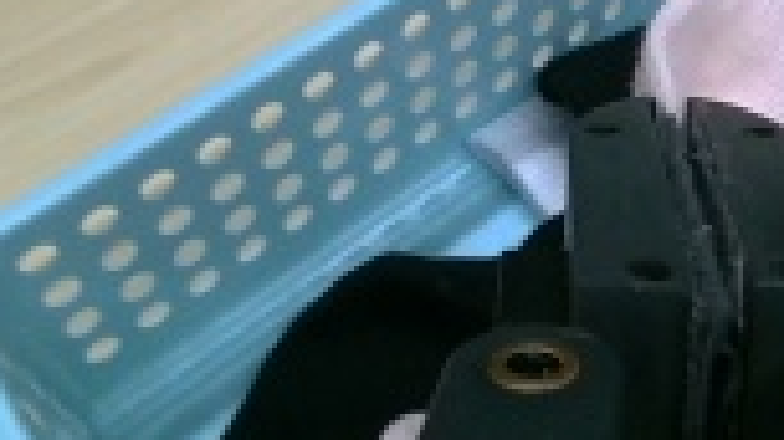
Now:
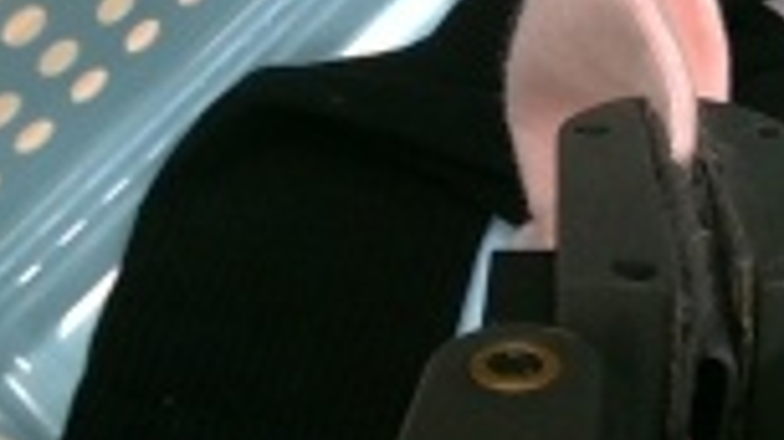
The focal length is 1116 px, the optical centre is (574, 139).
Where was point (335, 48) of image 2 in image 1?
[441, 249]
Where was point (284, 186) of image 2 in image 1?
[386, 348]
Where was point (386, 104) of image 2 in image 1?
[479, 290]
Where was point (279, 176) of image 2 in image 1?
[383, 339]
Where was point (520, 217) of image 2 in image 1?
hidden
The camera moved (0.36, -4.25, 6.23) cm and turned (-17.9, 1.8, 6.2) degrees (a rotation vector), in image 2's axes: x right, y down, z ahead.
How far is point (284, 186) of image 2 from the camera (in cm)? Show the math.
Same point in image 1: (386, 348)
Lens distortion: small
Corrected for the turn = (386, 348) rotated by (17.9, -1.8, -6.2) degrees = (357, 18)
Shift in y = 18 - 186 = -168 px
Pixels from centre = 18 - 139 = -121 px
Depth = (focal length · move down - pixels from centre · move ahead) / shift = (1116 · (-4.25) - (-121) · 6.23) / (-168) = (-4743 - (-753.83)) / (-168) = -3989.17 / (-168) = 23.7 cm
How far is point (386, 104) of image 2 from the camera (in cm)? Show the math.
Same point in image 1: (479, 290)
Lens distortion: small
Corrected for the turn = (479, 290) rotated by (17.9, -1.8, -6.2) degrees = (441, -50)
Shift in y = -50 - 104 = -154 px
Pixels from centre = -50 - 139 = -189 px
Depth = (focal length · move down - pixels from centre · move ahead) / shift = (1116 · (-4.25) - (-189) · 6.23) / (-154) = (-4743 - (-1177.47)) / (-154) = -3565.53 / (-154) = 23.2 cm
